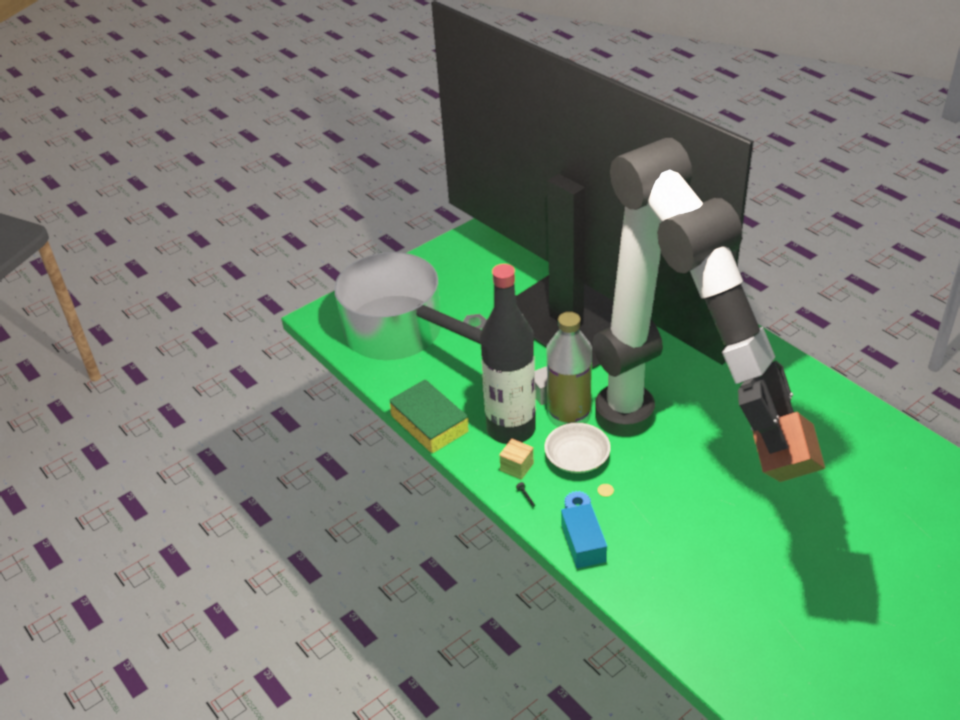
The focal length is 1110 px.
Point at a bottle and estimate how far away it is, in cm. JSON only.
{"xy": [508, 364], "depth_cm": 156.1}
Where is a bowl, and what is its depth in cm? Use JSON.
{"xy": [577, 447], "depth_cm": 165.6}
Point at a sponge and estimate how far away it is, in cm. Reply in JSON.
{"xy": [429, 415], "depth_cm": 167.8}
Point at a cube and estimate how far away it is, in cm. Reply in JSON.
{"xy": [516, 459], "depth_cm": 160.1}
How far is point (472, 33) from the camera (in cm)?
169.1
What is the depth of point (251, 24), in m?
4.318
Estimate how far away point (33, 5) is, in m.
4.558
